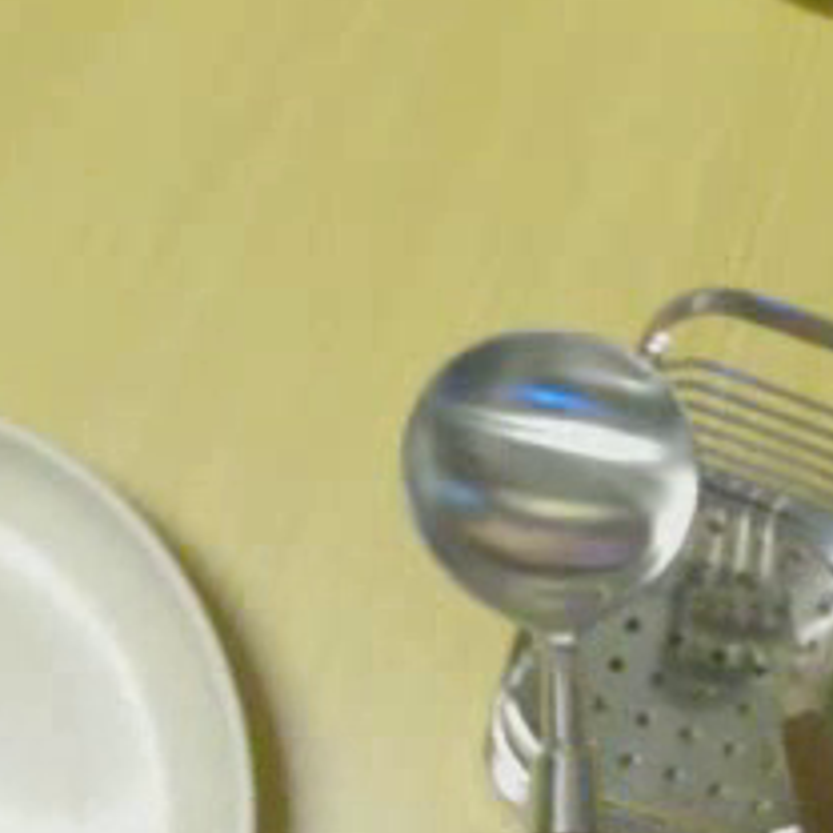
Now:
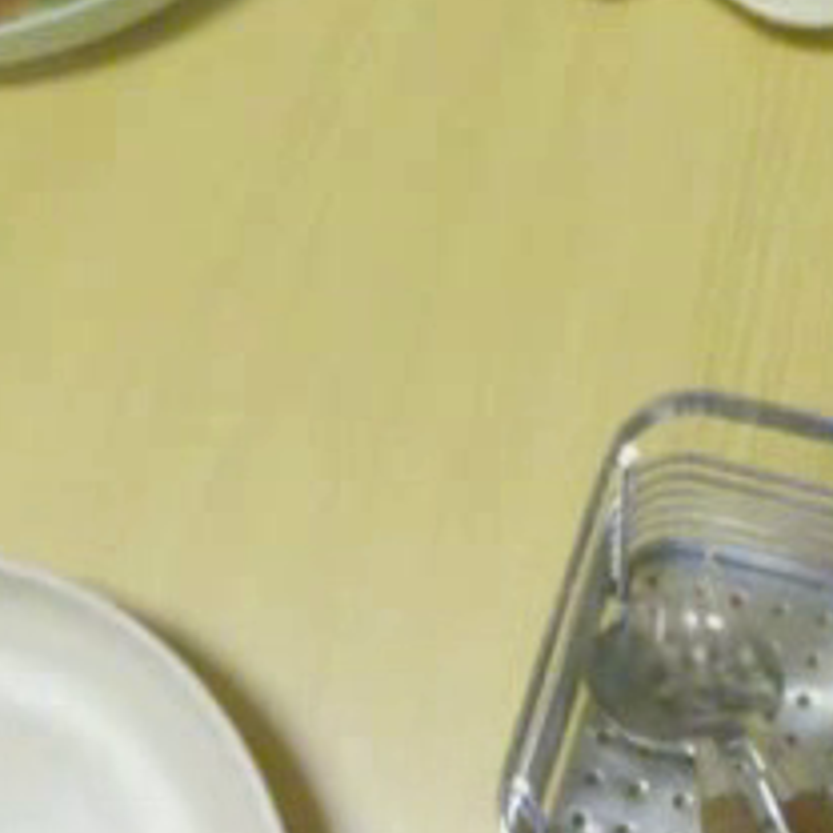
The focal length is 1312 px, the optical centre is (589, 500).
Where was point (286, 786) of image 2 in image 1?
[243, 669]
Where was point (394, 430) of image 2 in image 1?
[381, 327]
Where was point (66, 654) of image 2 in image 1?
[27, 513]
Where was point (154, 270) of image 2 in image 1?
[152, 149]
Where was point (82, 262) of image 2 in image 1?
[78, 134]
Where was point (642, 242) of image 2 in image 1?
[644, 174]
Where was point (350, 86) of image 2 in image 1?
out of view
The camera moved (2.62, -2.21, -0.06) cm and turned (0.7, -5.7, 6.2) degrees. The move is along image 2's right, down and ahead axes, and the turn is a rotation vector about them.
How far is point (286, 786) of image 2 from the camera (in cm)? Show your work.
In image 1: (243, 669)
Lens distortion: too large to triangulate
Depth by eye ≈ 30.7 cm
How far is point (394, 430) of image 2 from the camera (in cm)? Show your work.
In image 1: (381, 327)
Lens distortion: too large to triangulate
Depth by eye ≈ 34.7 cm
